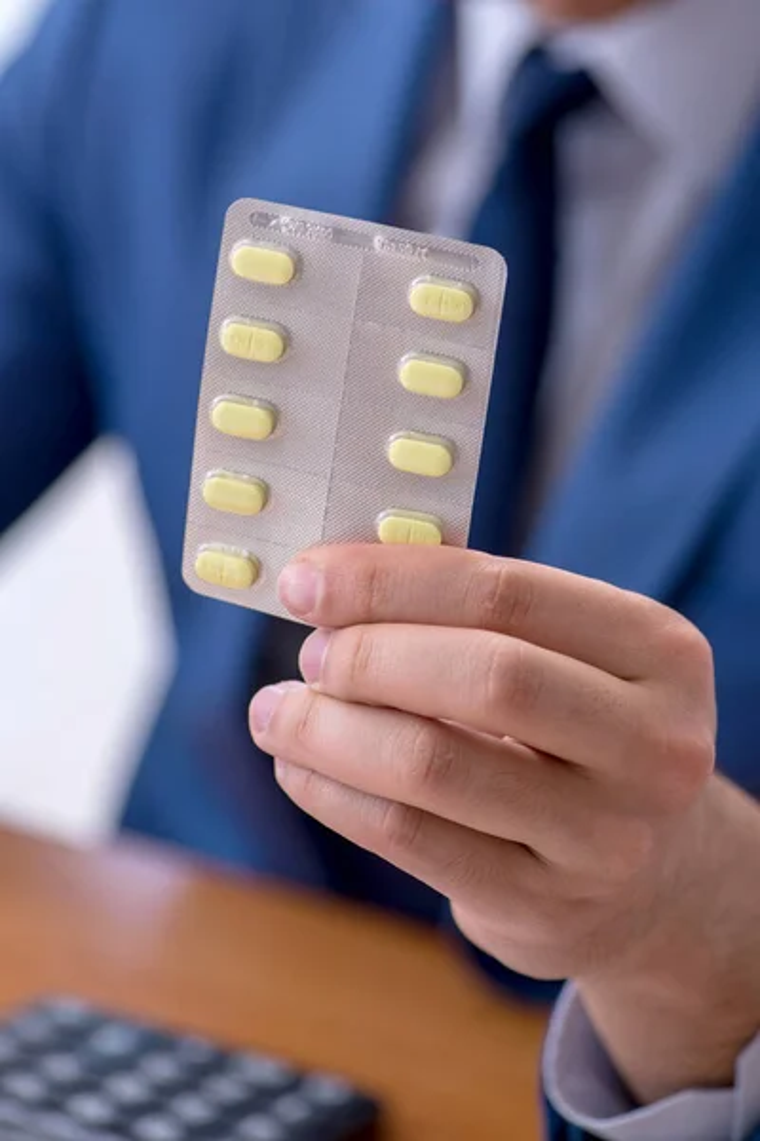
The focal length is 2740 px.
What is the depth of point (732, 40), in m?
1.007
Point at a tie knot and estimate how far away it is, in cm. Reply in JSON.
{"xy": [546, 96], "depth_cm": 99.5}
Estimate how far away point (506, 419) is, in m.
1.007
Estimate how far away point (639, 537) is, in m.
0.963
